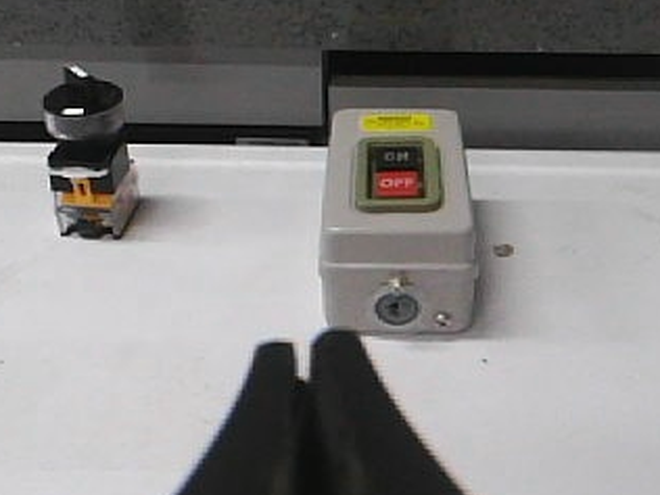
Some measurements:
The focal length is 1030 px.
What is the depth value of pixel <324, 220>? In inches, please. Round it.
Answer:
15 inches
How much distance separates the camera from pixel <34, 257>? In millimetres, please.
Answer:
457 millimetres
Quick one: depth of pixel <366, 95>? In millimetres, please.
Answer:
524 millimetres
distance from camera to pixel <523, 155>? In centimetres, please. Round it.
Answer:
53 centimetres
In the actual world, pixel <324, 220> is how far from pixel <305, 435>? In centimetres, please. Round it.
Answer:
30 centimetres
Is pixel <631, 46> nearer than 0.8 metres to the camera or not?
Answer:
yes
